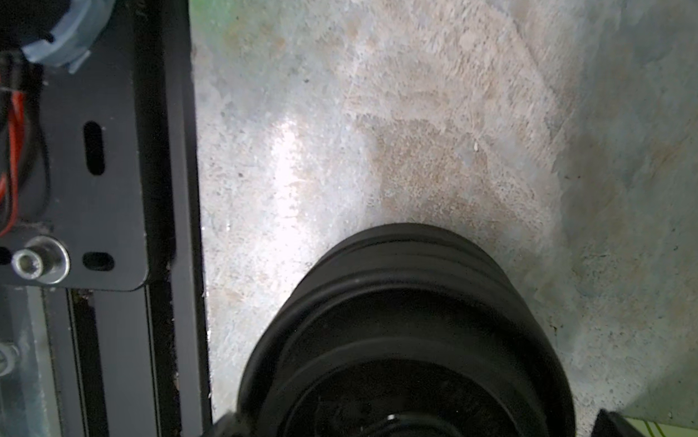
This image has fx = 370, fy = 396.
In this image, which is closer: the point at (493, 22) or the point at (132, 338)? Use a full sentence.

Looking at the point at (493, 22) and the point at (132, 338), what sits nearer the lens is the point at (493, 22).

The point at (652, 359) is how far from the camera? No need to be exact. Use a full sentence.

The range from the camera to the point at (652, 359) is 12 centimeters.

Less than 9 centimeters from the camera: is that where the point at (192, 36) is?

no

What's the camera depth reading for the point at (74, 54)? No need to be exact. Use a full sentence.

The depth at the point at (74, 54) is 13 centimeters.

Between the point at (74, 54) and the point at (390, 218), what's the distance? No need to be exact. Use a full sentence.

The 3D distance between the point at (74, 54) and the point at (390, 218) comes to 11 centimeters.

